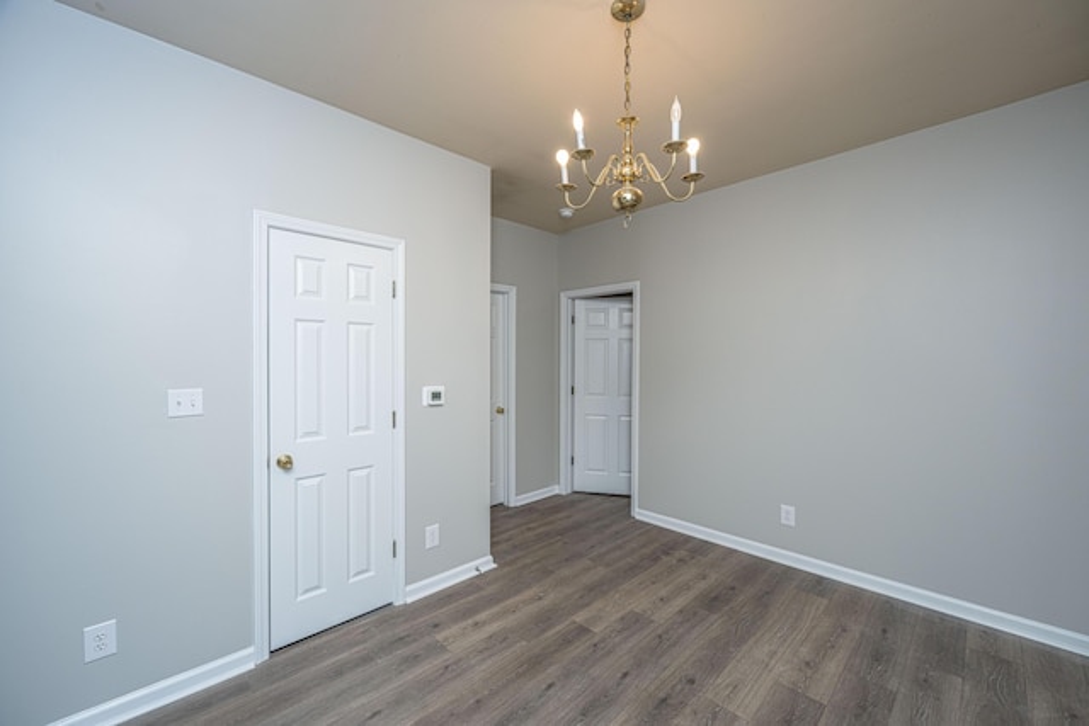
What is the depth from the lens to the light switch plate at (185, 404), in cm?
182.2
